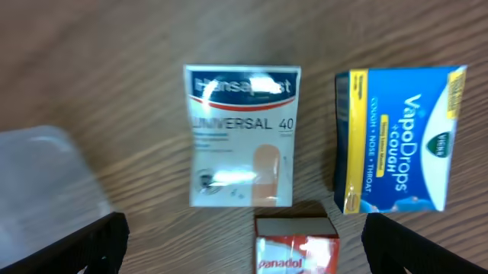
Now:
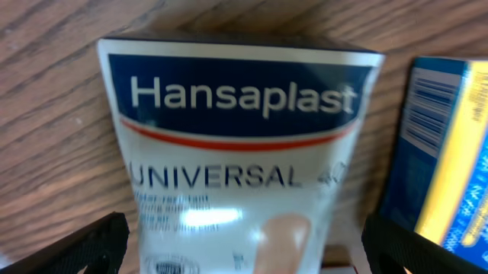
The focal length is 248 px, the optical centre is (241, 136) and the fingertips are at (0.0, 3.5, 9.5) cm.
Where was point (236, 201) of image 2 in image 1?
[241, 136]
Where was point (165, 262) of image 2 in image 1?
[205, 174]
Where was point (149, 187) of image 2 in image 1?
[200, 128]
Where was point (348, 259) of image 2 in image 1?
[324, 213]
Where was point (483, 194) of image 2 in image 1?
[378, 140]
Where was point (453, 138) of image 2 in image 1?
[352, 110]
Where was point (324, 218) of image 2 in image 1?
[288, 150]
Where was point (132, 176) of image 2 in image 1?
[193, 123]
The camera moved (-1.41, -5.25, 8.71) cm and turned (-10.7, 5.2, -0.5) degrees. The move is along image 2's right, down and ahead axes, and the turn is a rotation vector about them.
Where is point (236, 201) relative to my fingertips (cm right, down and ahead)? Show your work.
Match in image 1: (241, 136)
Lens distortion: small
With the camera's turn undone = (241, 136) rotated by (10.7, -5.2, 0.5) degrees = (218, 89)
Parallax in y = 89 - 201 = -112 px
Pixels from centre = 89 - 136 = -47 px
Depth = (focal length * move down - pixels from centre * move ahead) / parallax = (248 * (-5.25) - (-47) * 8.71) / (-112) = (-1302 - (-409.37)) / (-112) = -892.63 / (-112) = 8.0 cm
Right of the camera = (x - centre x) * depth / focal length = (236 - 241) * 8.0 / 248 = -0.2 cm
Down from the camera = (y - centre y) * depth / focal length = (201 - 136) * 8.0 / 248 = 2.1 cm
From the fingertips = (right, down, depth) - fingertips = (-0.2, 2.1, 8.0) - (0.0, 3.5, 9.5) = (-0.2, -1.4, -1.5) cm
Would the fingertips close on that exact spot? no
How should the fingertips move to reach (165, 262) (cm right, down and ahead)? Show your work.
Match in image 1: (205, 174)
Lens distortion: small
With the camera's turn undone = (205, 174) rotated by (10.7, -5.2, 0.5) degrees = (182, 127)
Parallax in y = 127 - 262 = -135 px
Pixels from centre = 127 - 136 = -9 px
Depth = (focal length * move down - pixels from centre * move ahead) / parallax = (248 * (-5.25) - (-9) * 8.71) / (-135) = (-1302 - (-78.39)) / (-135) = -1223.61 / (-135) = 9.1 cm
Right of the camera = (x - centre x) * depth / focal length = (165 - 241) * 9.1 / 248 = -2.8 cm
Down from the camera = (y - centre y) * depth / focal length = (262 - 136) * 9.1 / 248 = 4.6 cm
From the fingertips = (right, down, depth) - fingertips = (-2.8, 4.6, 9.1) - (0.0, 3.5, 9.5) = (-2.8, 1.1, -0.4) cm
Would the fingertips close on that exact spot? maybe
